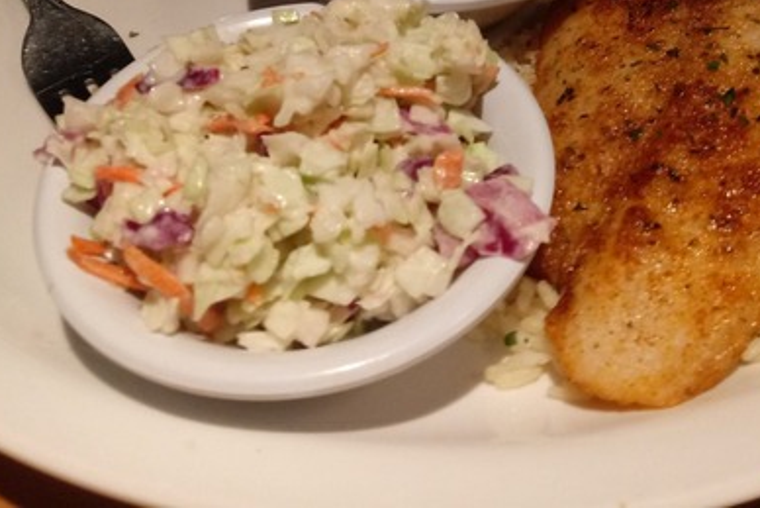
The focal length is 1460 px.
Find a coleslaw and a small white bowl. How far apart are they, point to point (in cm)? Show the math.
Coleslaw: pixel (298, 175), depth ~ 35.5 cm
Small white bowl: pixel (290, 365), depth ~ 33.7 cm
Gap in the image plane ~ 4.3 cm
Depth gap = 35.5 - 33.7 = 1.8 cm
Distance = sqrt(gap in the image plane**2 + depth gap**2) = sqrt(4.3**2 + 1.8**2) = 4.7 cm
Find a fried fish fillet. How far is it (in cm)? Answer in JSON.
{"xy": [696, 128], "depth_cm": 40.1}
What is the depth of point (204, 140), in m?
0.368
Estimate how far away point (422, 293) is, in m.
0.350
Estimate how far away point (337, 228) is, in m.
0.345
